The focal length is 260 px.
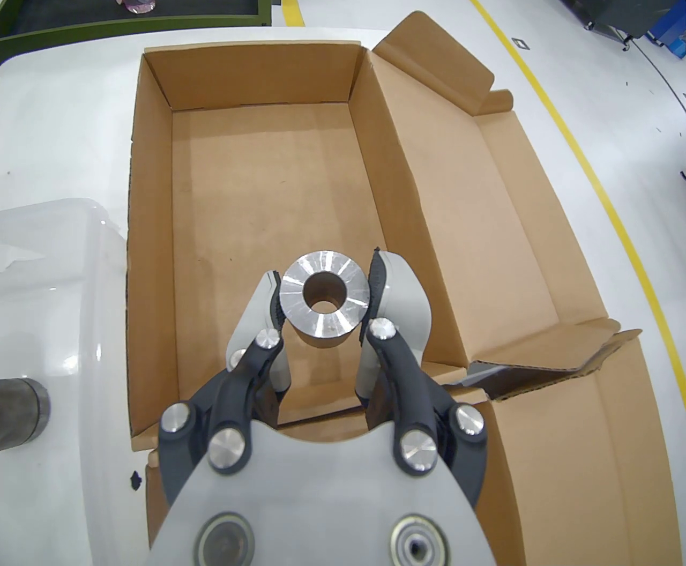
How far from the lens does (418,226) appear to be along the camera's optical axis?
0.683ft

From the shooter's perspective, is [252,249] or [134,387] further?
[252,249]

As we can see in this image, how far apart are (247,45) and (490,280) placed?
0.31 meters

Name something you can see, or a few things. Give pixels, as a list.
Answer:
- central bore (325, 291)

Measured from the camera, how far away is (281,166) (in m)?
0.27

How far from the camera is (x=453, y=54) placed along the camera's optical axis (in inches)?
10.85

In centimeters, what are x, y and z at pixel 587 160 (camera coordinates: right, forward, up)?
(139.7, 130.1, 61.3)

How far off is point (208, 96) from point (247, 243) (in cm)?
17.2

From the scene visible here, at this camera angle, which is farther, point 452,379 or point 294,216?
point 294,216

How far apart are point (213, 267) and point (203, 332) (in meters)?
0.06

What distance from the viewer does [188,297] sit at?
223 mm

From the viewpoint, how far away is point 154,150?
222mm

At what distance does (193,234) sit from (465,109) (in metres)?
0.38

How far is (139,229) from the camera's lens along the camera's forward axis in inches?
7.10

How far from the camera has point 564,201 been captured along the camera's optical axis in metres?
1.16

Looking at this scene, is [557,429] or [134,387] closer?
[134,387]

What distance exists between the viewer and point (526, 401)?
0.593 ft

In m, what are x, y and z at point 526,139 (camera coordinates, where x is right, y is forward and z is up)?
(0.274, 0.348, 0.189)
